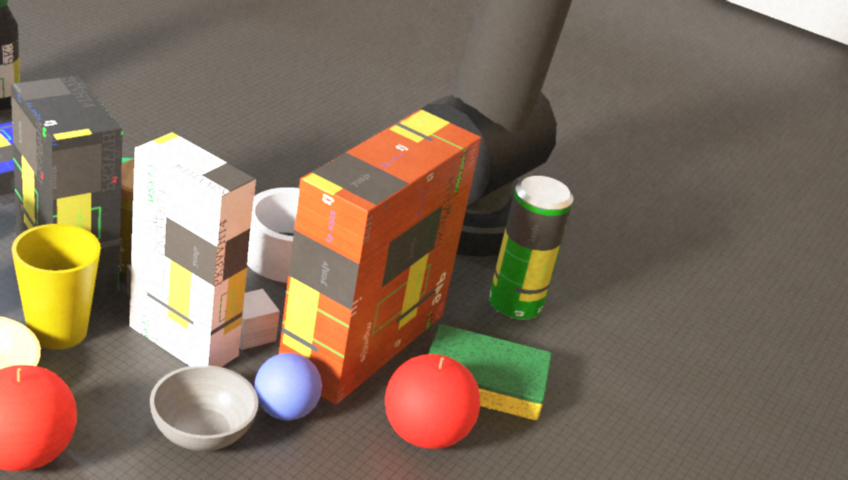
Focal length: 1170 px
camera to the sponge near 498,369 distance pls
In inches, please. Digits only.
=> 39.7
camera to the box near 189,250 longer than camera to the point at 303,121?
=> no
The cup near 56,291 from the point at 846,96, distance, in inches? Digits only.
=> 47.1
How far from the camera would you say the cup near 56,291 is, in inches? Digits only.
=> 36.7
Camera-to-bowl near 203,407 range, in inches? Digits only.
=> 37.0
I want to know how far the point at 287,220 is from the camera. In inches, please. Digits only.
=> 45.7
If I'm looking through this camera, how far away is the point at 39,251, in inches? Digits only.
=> 38.3
